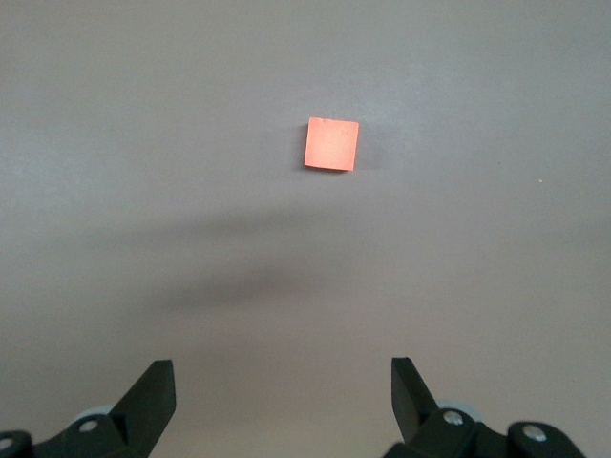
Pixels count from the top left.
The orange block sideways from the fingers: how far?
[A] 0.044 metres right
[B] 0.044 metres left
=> A
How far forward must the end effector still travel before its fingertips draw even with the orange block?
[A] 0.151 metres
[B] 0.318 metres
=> B
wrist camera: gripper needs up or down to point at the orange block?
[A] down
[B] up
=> B
